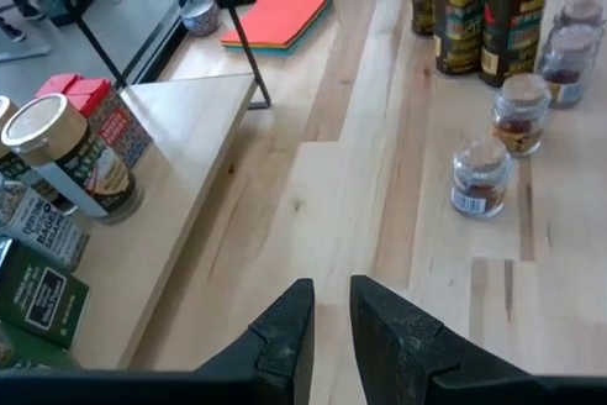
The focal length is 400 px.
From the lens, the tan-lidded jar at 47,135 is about 29.6 cm away.
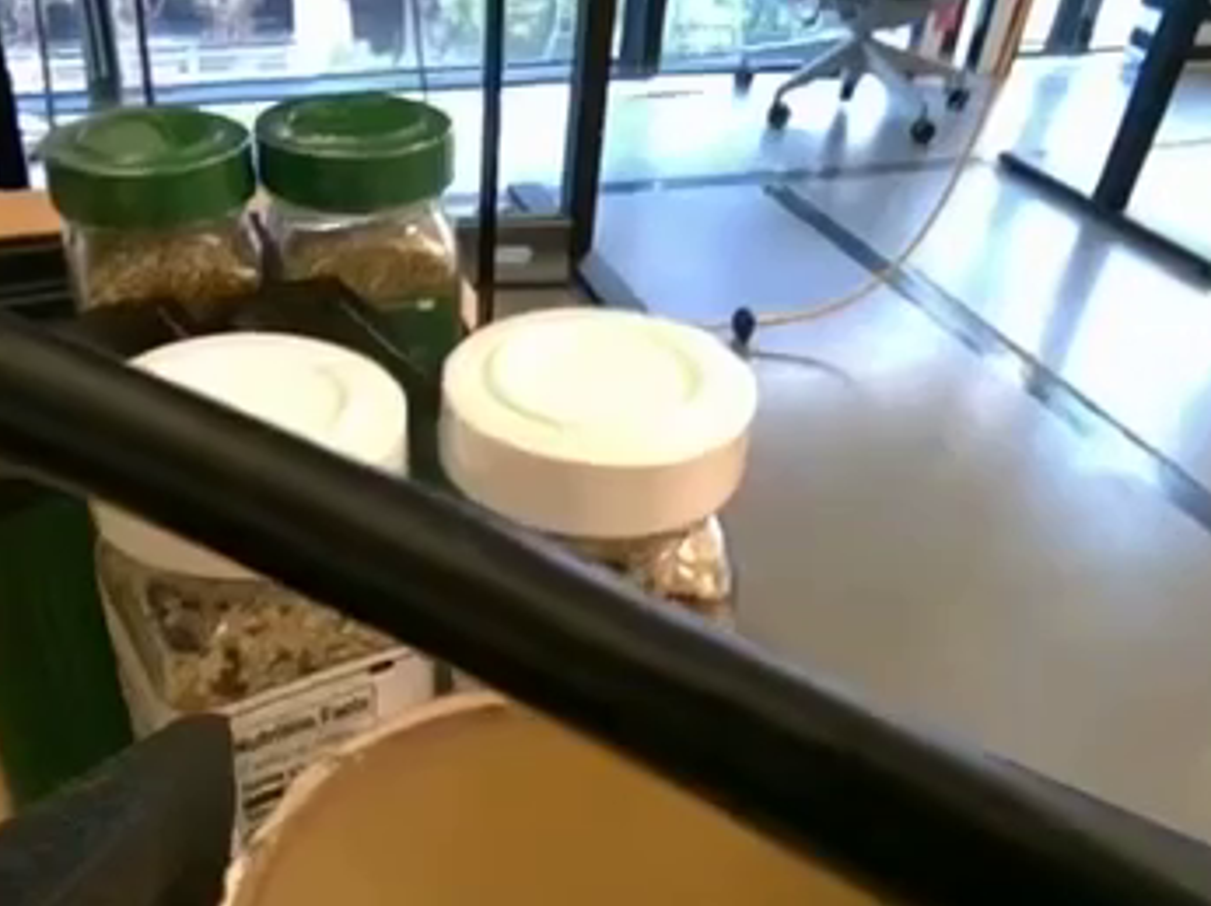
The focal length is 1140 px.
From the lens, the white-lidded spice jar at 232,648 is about 15.0 cm away.
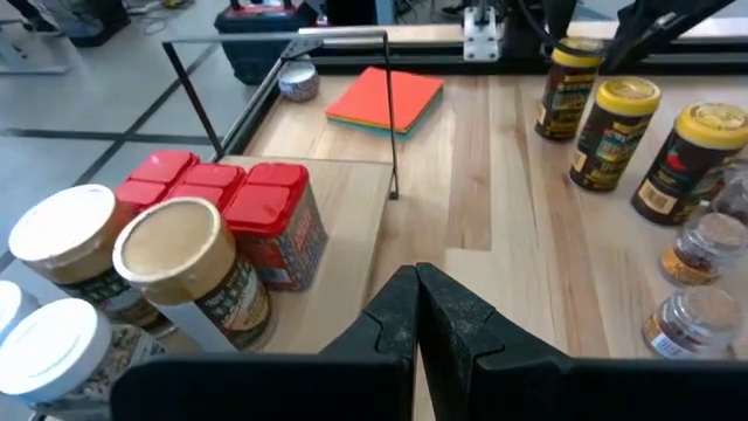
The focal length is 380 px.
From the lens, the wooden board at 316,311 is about 28.9 cm away.
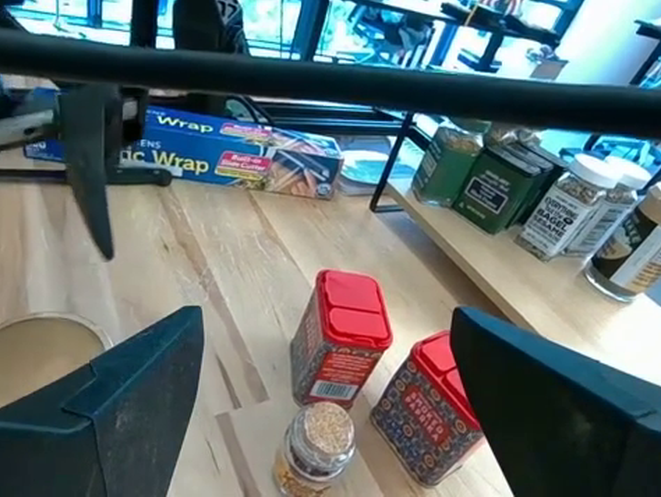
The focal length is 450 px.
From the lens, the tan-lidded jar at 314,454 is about 24.7 cm away.
